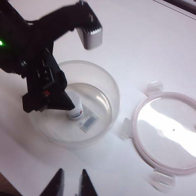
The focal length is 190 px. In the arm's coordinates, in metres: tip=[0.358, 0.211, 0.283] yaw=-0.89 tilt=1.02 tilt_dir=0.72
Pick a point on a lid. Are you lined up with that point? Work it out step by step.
Lid: at (175, 132)
Going straight down, the gripper lands at: (93, 185)
Offset right in the picture ~ 0.153 m
Offset up in the picture ~ 0.092 m
Picture right, in the arm's axes = (cos(yaw), sin(yaw)) = (cos(-0.89), sin(-0.89)) = (0.629, -0.777)
Picture up, in the arm's axes = (-sin(yaw), cos(yaw)) = (0.777, 0.629)
Move = offset right * picture right + offset up * picture up = 0.153 * (0.629, -0.777) + 0.092 * (0.777, 0.629) = (0.168, -0.061) m
New position = tip + move = (0.358, 0.211) + (0.168, -0.061) = (0.526, 0.150) m
Length of the move = sqrt(0.168**2 + (-0.061)**2) = 0.179 m
Lined up (within 0.02 m)? 0.179 >= 0.02, so no
